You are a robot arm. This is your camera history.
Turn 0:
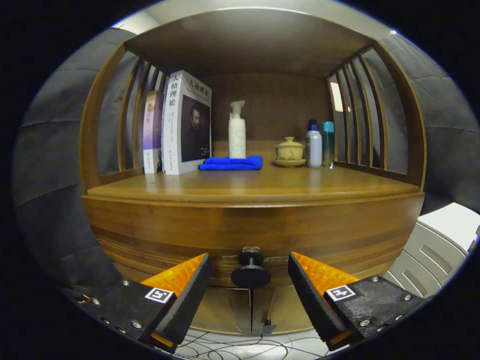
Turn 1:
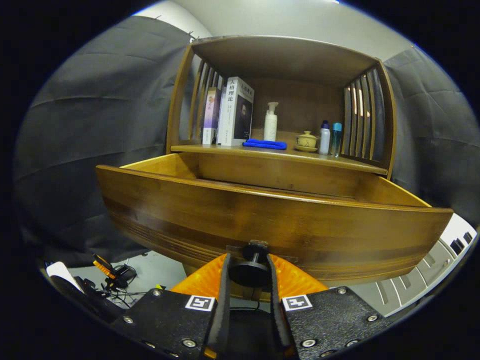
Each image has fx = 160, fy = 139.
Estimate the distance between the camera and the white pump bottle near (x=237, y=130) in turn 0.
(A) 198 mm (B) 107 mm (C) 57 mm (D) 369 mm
D

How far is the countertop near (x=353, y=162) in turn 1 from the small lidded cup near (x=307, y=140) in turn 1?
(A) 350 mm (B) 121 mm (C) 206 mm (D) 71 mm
C

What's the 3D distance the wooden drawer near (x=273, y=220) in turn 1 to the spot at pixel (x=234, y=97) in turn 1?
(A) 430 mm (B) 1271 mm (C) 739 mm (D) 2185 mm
A

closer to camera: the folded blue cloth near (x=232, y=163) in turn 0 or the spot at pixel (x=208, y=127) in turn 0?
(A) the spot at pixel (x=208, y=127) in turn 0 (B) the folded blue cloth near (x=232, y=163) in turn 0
B

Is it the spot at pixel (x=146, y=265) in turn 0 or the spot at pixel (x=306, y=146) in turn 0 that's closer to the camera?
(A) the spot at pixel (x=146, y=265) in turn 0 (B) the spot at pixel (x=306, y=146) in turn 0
A

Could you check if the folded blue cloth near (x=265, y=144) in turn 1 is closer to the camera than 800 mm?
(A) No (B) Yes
B

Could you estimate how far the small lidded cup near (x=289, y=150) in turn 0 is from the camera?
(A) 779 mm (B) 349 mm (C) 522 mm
B

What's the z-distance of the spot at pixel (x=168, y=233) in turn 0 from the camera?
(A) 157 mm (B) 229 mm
A

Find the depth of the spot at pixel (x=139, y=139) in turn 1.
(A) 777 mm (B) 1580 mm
A

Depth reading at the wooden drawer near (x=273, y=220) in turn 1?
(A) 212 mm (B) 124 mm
B

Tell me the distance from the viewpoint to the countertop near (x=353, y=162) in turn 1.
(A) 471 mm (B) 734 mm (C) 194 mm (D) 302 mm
D

